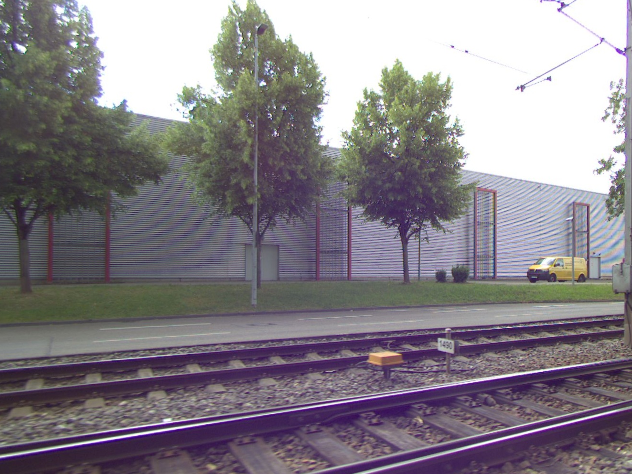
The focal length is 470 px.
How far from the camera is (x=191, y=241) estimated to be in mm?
28538

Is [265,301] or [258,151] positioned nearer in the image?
[265,301]

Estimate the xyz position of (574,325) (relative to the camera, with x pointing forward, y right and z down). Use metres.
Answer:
(10.82, 6.30, 2.06)

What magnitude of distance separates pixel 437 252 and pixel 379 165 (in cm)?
1408

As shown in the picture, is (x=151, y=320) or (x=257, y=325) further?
(x=151, y=320)

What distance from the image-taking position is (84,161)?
63.5 ft

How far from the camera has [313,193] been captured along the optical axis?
25.4m

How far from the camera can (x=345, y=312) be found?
1670 centimetres

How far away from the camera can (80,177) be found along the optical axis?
17.8 m

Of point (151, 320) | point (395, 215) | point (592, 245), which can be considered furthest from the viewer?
point (592, 245)

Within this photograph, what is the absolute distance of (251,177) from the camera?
1991 centimetres

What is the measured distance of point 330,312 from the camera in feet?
56.0

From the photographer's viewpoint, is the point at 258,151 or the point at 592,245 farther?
the point at 592,245

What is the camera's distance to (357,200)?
27.6 meters

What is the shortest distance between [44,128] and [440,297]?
18.1 meters

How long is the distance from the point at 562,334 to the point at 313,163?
46.7 feet

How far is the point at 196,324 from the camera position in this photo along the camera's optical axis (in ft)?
42.3

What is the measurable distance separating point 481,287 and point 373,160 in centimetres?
914

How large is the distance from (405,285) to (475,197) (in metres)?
18.1

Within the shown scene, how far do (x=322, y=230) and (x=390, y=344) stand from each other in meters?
24.0

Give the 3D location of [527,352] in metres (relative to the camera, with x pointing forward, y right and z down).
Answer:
(7.29, 3.45, 1.81)

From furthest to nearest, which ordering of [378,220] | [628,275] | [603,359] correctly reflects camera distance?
[378,220] → [628,275] → [603,359]

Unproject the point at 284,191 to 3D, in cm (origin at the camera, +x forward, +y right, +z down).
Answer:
(2144, -134, -196)
